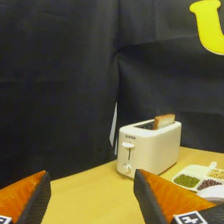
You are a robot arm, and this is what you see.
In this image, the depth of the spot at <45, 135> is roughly 79.2cm.
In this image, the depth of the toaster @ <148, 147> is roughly 46.0cm.
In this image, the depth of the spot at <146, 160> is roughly 46.5cm.
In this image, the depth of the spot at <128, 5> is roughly 96.7cm.
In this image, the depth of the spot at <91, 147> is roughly 94.3cm.
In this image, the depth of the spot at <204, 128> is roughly 72.2cm.
